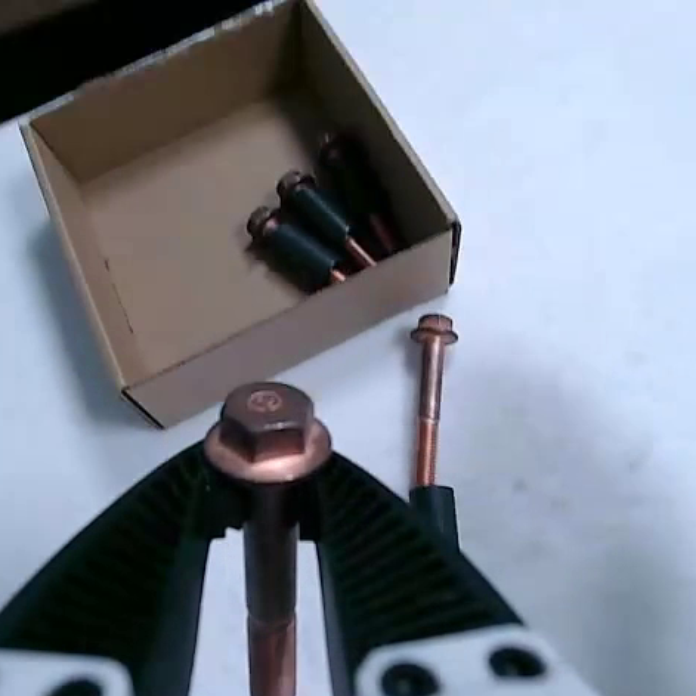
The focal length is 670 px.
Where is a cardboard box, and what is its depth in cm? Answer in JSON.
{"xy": [285, 348], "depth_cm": 29.1}
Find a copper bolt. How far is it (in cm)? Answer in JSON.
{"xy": [266, 593], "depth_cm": 13.9}
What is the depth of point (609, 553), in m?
0.26
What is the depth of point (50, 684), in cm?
7.1
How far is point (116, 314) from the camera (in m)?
0.31
